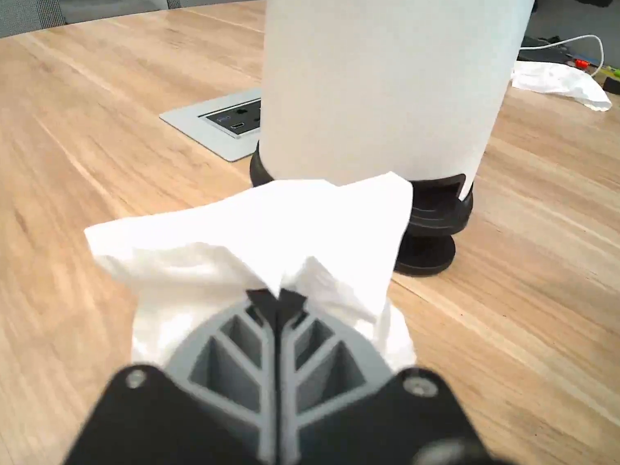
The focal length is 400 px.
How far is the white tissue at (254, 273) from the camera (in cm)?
12.8
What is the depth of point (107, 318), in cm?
20.1
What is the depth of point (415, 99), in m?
0.210
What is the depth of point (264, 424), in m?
0.066
